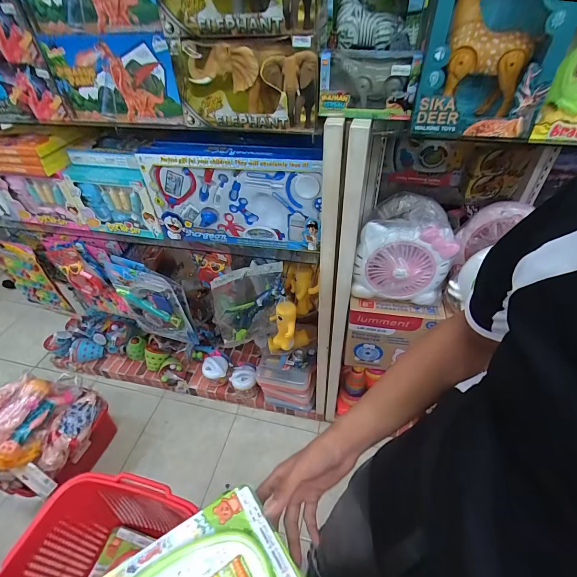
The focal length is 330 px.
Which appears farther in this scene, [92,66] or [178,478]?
[178,478]

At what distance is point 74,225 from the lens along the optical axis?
3.525 ft

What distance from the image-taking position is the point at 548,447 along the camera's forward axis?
23.6cm

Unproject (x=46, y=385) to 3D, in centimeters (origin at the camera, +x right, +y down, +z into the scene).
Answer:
(-87.4, 35.0, 119.1)

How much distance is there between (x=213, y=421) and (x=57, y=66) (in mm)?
1365

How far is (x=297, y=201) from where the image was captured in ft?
2.838

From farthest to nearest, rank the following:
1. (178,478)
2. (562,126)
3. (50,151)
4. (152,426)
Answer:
(152,426) > (178,478) > (50,151) > (562,126)

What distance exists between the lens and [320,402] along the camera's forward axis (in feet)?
4.648

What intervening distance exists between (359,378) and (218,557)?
103.6 cm

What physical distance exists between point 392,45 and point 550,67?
327 mm

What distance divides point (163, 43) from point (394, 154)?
0.754 m

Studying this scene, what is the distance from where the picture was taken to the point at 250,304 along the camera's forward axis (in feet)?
3.729

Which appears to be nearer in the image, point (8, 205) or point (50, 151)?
point (50, 151)

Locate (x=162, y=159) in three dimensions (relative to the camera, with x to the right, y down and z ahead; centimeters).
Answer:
(-32.5, -33.3, 85.0)

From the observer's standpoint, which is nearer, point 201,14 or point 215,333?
point 201,14

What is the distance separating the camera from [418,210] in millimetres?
834

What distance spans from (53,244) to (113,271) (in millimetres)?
257

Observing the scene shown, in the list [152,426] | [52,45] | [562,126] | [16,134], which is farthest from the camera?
[152,426]

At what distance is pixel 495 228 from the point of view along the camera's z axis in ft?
2.973

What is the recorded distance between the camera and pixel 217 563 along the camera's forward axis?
14.53 inches

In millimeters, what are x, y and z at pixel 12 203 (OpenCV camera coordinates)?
(-905, -279, 1084)

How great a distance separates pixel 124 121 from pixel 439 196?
100.3 cm

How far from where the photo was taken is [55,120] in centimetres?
83.5
